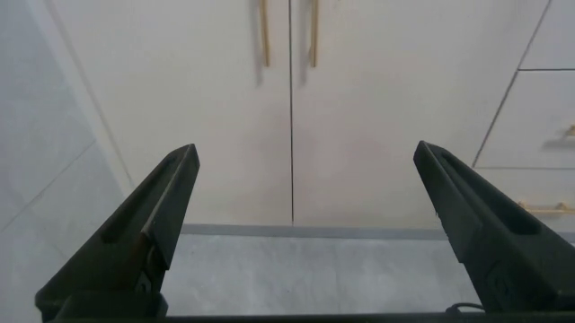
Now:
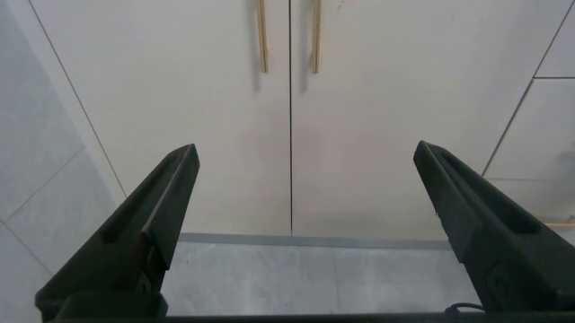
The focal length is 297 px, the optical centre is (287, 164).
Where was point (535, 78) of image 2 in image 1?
[519, 70]
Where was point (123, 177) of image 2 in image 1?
[132, 169]
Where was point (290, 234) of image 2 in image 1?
[291, 225]
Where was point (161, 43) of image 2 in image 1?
[169, 40]
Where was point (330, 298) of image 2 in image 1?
[330, 286]
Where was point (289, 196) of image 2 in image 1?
[290, 187]
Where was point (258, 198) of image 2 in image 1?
[260, 189]
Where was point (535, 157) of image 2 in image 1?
[524, 146]
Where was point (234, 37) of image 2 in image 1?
[237, 34]
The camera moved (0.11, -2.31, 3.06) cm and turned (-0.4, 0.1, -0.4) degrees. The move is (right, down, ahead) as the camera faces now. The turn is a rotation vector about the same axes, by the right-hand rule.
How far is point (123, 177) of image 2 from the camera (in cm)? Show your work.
Same point in image 1: (132, 169)
Lens distortion: small
Without the rotation = (132, 169) rotated by (0.4, -0.1, 0.4) degrees = (131, 166)
Shift in y = 166 − 177 = -11 px
Pixels from centre = 166 − 164 = 2 px
Depth = (focal length × move down − pixels from centre × move ahead) ÷ shift = (297 × (-2.31) − 2 × 3.06) ÷ (-11) = (-686.07 − 6.12) ÷ (-11) = -692.19 ÷ (-11) = 62.9 cm
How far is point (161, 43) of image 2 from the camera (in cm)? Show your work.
Same point in image 1: (169, 40)
Lens distortion: small
Without the rotation = (169, 40) rotated by (0.4, -0.1, 0.4) degrees = (169, 37)
Shift in x = 169 − 161 = 8 px, too small to triangulate
Estimated depth ≈ 45.3 cm
